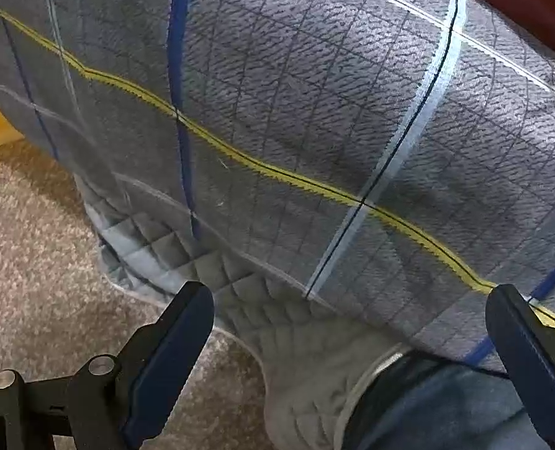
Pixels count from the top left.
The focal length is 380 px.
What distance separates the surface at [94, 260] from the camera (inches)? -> 27.2in
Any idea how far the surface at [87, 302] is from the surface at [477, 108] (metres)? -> 0.717m
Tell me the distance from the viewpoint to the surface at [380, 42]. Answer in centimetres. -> 12.0cm
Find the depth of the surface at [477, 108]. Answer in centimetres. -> 11.8cm
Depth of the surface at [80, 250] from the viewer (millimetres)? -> 693mm
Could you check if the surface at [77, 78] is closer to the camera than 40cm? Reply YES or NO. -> YES
